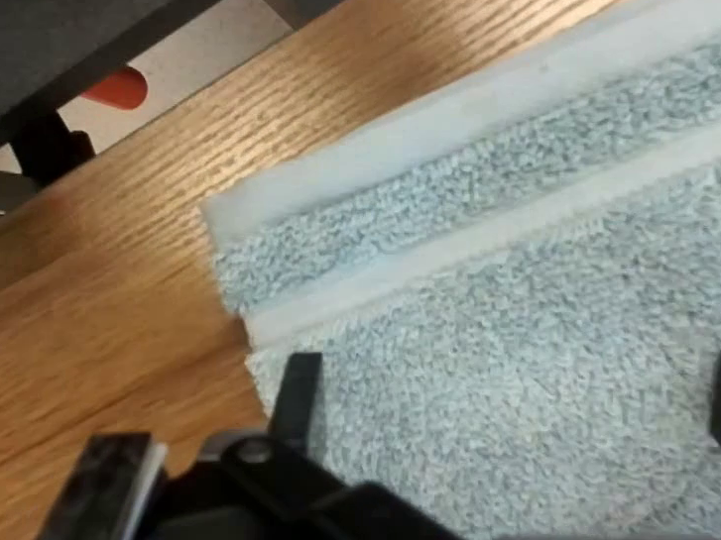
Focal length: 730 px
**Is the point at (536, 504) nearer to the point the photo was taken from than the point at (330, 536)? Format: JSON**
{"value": false}

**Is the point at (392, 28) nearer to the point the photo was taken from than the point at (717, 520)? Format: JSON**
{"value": false}

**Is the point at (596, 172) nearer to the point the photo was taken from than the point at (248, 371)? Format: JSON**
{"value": true}

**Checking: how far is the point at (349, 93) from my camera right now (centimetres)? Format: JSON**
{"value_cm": 18.4}

